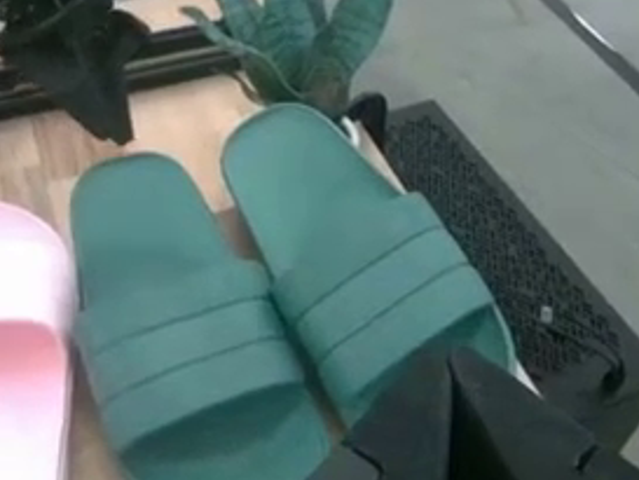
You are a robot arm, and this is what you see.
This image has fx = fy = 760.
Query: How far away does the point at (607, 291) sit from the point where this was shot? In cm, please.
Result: The depth is 173.3 centimetres.
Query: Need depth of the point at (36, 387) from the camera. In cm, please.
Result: About 39.1 centimetres.
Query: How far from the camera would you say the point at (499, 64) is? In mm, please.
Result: It's about 2282 millimetres away.
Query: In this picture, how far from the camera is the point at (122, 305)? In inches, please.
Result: Looks like 15.4 inches.
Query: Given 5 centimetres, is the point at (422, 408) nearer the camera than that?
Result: no
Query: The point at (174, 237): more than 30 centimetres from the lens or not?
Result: yes
